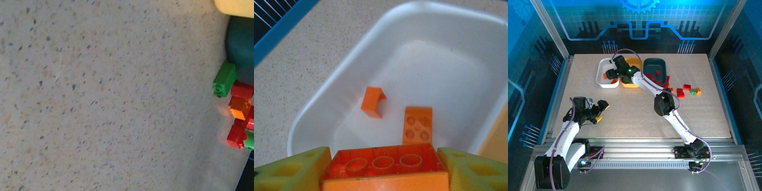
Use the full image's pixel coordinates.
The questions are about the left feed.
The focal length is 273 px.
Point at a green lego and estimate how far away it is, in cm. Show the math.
Pixel: (224, 79)
Opposite edges: (216, 96), (233, 63)
Size in the image = √((233 - 216)² + (96 - 63)²) = 37 px
Real size ≈ 5.0 cm
Distance from the camera = focal length · real size / size in the image = 273 · 5.0 / 37 = 36.9 cm
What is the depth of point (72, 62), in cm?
17.7
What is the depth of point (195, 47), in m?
0.30
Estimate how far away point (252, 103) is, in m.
0.60
